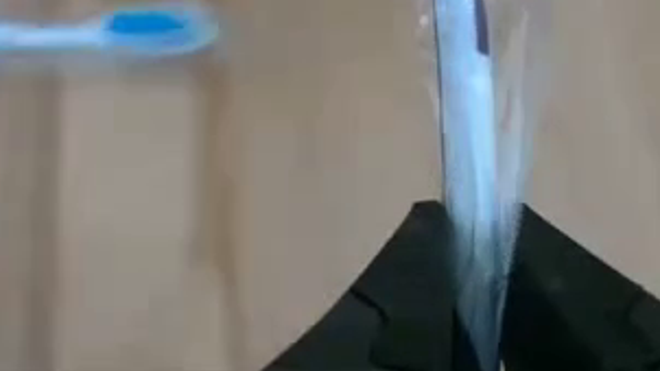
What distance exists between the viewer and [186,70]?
217 millimetres

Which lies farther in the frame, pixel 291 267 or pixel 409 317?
pixel 291 267

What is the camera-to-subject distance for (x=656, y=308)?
0.226 feet

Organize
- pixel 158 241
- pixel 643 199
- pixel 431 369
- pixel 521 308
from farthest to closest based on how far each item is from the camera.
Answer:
pixel 643 199 → pixel 158 241 → pixel 521 308 → pixel 431 369

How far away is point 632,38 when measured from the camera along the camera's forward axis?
24.1cm

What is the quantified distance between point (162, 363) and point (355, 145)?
0.08 m

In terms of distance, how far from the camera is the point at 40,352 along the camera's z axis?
0.617 ft

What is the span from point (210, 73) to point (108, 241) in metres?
0.06

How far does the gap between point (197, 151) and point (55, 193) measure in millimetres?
39

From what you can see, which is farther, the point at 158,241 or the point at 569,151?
the point at 569,151

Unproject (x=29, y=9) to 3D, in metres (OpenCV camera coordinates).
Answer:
(-0.091, -0.054, 0.218)

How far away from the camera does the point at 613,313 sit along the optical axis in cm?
6.8

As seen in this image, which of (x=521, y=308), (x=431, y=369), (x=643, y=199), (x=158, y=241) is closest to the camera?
(x=431, y=369)

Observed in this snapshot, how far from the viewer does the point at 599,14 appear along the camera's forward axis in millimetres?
243

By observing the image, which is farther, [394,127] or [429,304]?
[394,127]

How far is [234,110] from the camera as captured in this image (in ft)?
0.70

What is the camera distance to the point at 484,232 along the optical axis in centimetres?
9.5

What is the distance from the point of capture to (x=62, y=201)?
201 millimetres

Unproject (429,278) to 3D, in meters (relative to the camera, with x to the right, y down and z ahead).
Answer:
(0.011, 0.010, 0.078)

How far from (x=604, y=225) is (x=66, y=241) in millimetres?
157

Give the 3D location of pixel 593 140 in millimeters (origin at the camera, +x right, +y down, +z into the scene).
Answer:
(87, -15, 225)

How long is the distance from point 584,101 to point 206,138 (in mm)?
124

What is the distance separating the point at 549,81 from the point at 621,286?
16.9 centimetres
